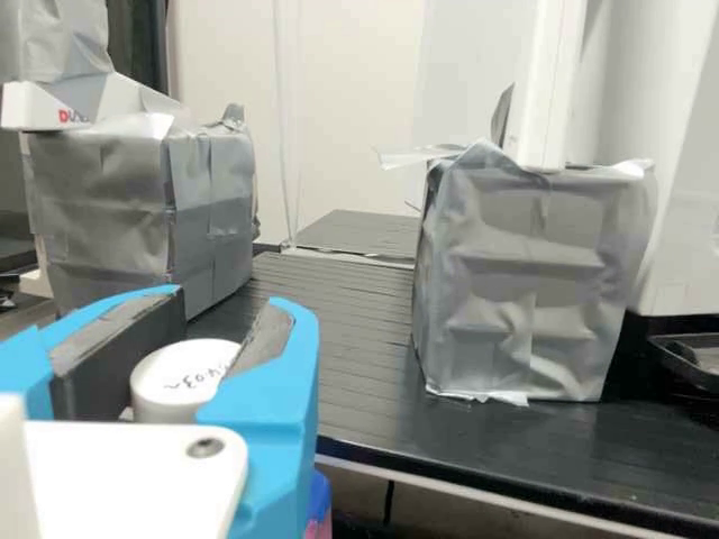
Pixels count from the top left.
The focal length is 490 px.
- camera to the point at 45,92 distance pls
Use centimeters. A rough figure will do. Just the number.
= 26
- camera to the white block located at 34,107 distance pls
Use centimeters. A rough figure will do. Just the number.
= 26
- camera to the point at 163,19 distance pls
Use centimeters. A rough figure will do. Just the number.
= 106
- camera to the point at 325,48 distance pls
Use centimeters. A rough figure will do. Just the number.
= 103
